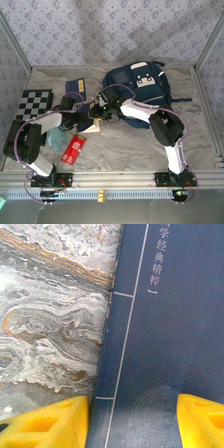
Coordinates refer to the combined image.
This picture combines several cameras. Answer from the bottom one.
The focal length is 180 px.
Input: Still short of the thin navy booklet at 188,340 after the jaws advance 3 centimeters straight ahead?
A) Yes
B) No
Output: B) No
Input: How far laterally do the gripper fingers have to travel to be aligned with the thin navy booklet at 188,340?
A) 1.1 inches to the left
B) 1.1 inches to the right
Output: B) 1.1 inches to the right
